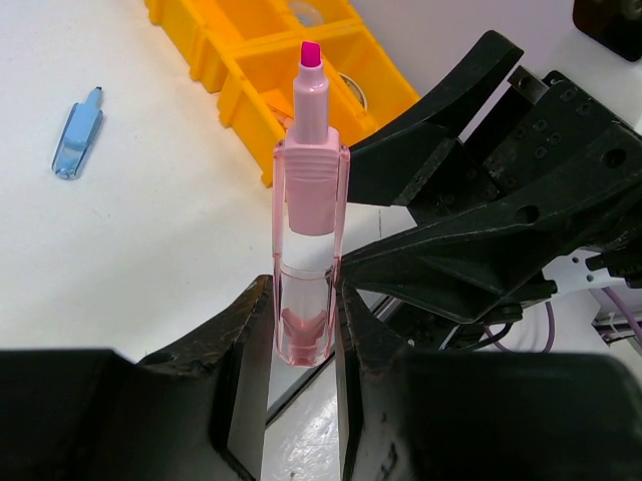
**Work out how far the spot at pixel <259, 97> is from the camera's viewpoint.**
40.6 centimetres

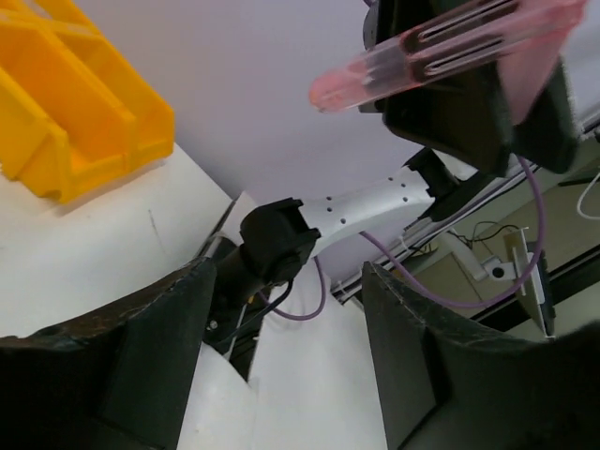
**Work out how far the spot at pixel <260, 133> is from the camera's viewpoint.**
69.4 centimetres

